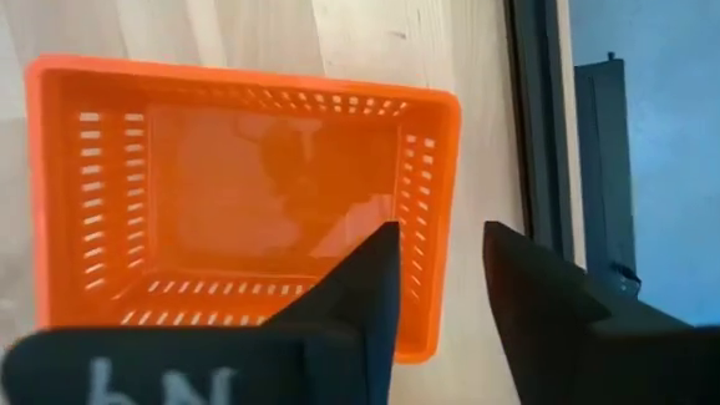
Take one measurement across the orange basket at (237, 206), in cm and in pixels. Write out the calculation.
Actual size: about 14.1 cm
Edges: (31, 189), (448, 229)
Size in pixels = sqrt((448 - 31)^2 + (229 - 189)^2) = 419 px
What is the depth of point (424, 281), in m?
0.166
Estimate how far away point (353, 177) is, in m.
0.210
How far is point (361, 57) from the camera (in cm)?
20.6
